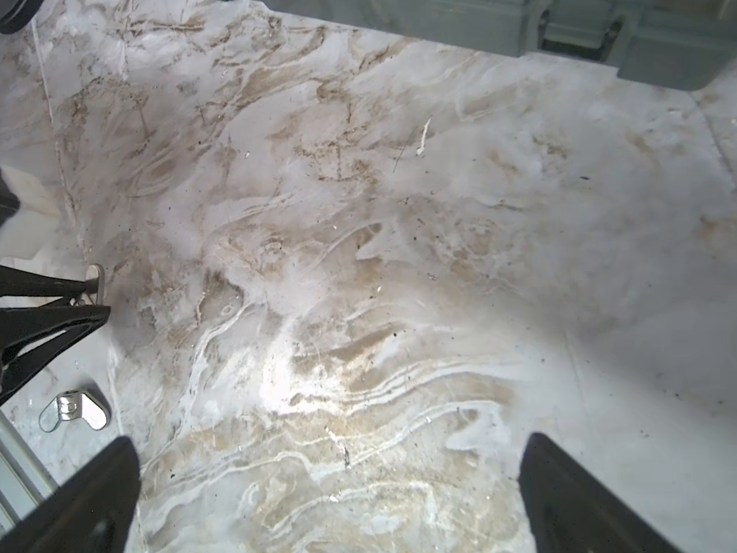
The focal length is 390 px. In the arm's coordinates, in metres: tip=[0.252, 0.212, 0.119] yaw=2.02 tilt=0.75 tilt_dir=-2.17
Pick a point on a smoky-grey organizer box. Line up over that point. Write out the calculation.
Smoky-grey organizer box: pixel (699, 0)
Spot straight below the gripper: (423, 382)
Offset right in the picture ≈ 0.118 m
Offset up in the picture ≈ 0.148 m
Picture right, in the arm's axes = (cos(yaw), sin(yaw)) = (cos(2.02), sin(2.02)) = (-0.434, 0.901)
Picture up, in the arm's axes = (-sin(yaw), cos(yaw)) = (-0.901, -0.434)
Move = offset right × picture right + offset up × picture up = 0.118 × (-0.434, 0.901) + 0.148 × (-0.901, -0.434) = (-0.185, 0.042) m
Goal = tip + move = (0.252, 0.212) + (-0.185, 0.042) = (0.067, 0.254) m
Distance to move = √((-0.185)² + 0.042²) = 0.190 m
Lined up before the move (within 0.02 m)? 0.190 ≥ 0.02, so no
